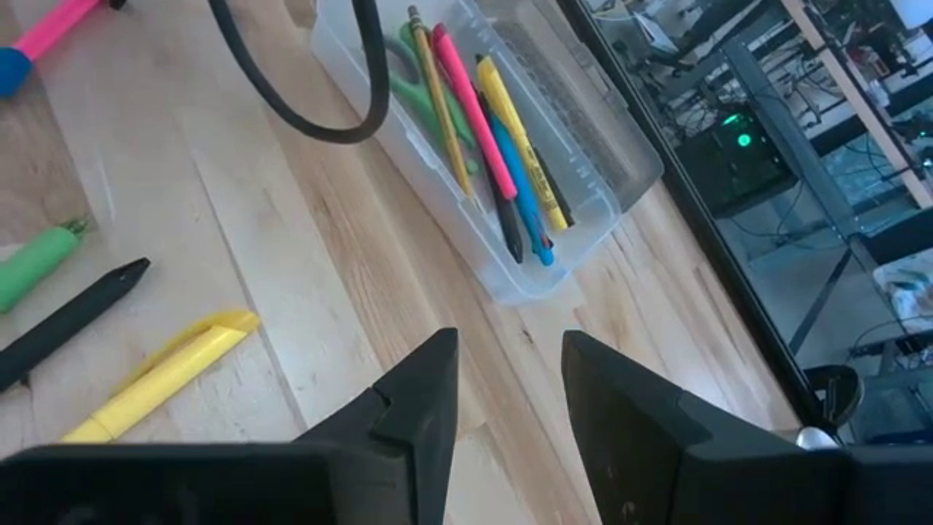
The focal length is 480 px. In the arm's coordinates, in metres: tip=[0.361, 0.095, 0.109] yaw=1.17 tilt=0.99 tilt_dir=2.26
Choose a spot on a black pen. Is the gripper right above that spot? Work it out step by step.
Black pen: pixel (50, 334)
Going straight down, the gripper lands at: (318, 421)
Offset right in the picture ≈ -0.097 m
Offset up in the picture ≈ 0.017 m
Picture right, in the arm's axes = (cos(yaw), sin(yaw)) = (cos(1.17), sin(1.17)) = (0.390, 0.921)
Picture up, in the arm's axes = (-sin(yaw), cos(yaw)) = (-0.921, 0.390)
Move = offset right · picture right + offset up · picture up = -0.097 · (0.390, 0.921) + 0.017 · (-0.921, 0.390) = (-0.053, -0.083) m
New position = tip + move = (0.361, 0.095) + (-0.053, -0.083) = (0.308, 0.012) m
Length of the move = √((-0.053)² + (-0.083)²) = 0.098 m
Lined up (within 0.02 m)? 0.098 ≥ 0.02, so no
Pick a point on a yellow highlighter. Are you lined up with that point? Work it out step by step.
Yellow highlighter: pixel (215, 334)
Going straight down, the gripper lands at: (318, 421)
Offset right in the picture ≈ -0.049 m
Offset up in the picture ≈ 0.026 m
Picture right, in the arm's axes = (cos(yaw), sin(yaw)) = (cos(1.17), sin(1.17)) = (0.390, 0.921)
Picture up, in the arm's axes = (-sin(yaw), cos(yaw)) = (-0.921, 0.390)
Move = offset right · picture right + offset up · picture up = -0.049 · (0.390, 0.921) + 0.026 · (-0.921, 0.390) = (-0.043, -0.035) m
New position = tip + move = (0.361, 0.095) + (-0.043, -0.035) = (0.318, 0.060) m
Length of the move = √((-0.043)² + (-0.035)²) = 0.055 m
Lined up (within 0.02 m)? 0.055 ≥ 0.02, so no
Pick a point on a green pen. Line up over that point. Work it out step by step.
Green pen: pixel (47, 250)
Going straight down, the gripper lands at: (318, 421)
Offset right in the picture ≈ -0.107 m
Offset up in the picture ≈ 0.046 m
Picture right, in the arm's axes = (cos(yaw), sin(yaw)) = (cos(1.17), sin(1.17)) = (0.390, 0.921)
Picture up, in the arm's axes = (-sin(yaw), cos(yaw)) = (-0.921, 0.390)
Move = offset right · picture right + offset up · picture up = -0.107 · (0.390, 0.921) + 0.046 · (-0.921, 0.390) = (-0.084, -0.081) m
New position = tip + move = (0.361, 0.095) + (-0.084, -0.081) = (0.277, 0.014) m
Length of the move = √((-0.084)² + (-0.081)²) = 0.117 m
Lined up before the move (within 0.02 m)? 0.117 ≥ 0.02, so no
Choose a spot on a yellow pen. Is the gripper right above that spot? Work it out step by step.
Yellow pen: pixel (490, 80)
Going straight down, the gripper lands at: (318, 421)
Offset right in the picture ≈ 0.080 m
Offset up in the picture ≈ 0.237 m
Picture right, in the arm's axes = (cos(yaw), sin(yaw)) = (cos(1.17), sin(1.17)) = (0.390, 0.921)
Picture up, in the arm's axes = (-sin(yaw), cos(yaw)) = (-0.921, 0.390)
Move = offset right · picture right + offset up · picture up = 0.080 · (0.390, 0.921) + 0.237 · (-0.921, 0.390) = (-0.187, 0.166) m
New position = tip + move = (0.361, 0.095) + (-0.187, 0.166) = (0.174, 0.261) m
Length of the move = √((-0.187)² + 0.166²) = 0.250 m
Lined up (within 0.02 m)? 0.250 ≥ 0.02, so no
